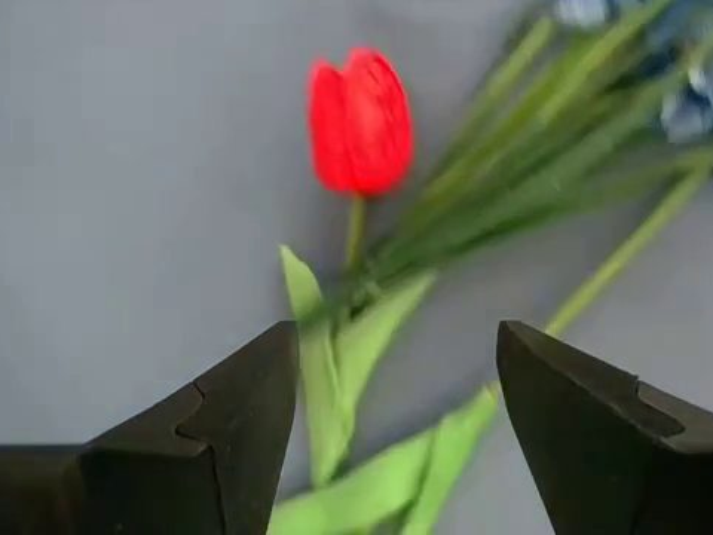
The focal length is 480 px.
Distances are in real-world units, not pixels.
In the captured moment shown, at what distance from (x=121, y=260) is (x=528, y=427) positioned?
17.4cm

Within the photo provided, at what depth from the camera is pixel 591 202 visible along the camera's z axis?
16.6 centimetres

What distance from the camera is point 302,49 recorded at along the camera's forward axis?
0.612 ft

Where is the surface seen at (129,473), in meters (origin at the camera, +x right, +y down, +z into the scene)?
(-0.019, 0.018, 0.041)

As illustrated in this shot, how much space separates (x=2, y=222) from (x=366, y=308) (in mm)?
167

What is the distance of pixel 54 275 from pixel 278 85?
4.95 inches

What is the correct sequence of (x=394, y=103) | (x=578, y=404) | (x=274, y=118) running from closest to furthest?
(x=578, y=404), (x=394, y=103), (x=274, y=118)

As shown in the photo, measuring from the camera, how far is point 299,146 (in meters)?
0.187

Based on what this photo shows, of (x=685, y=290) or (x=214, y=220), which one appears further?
(x=214, y=220)

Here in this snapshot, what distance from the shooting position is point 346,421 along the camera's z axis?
179 mm

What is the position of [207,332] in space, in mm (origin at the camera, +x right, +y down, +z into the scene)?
(-60, 26, 195)

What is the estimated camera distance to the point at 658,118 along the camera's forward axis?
0.144 metres

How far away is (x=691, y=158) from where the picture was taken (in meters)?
0.155

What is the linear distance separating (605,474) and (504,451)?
0.374ft

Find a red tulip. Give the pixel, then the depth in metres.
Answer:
(360,119), 0.156 metres

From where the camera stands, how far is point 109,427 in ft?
0.670

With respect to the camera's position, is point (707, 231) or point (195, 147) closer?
point (707, 231)

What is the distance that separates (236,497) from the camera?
6.8cm
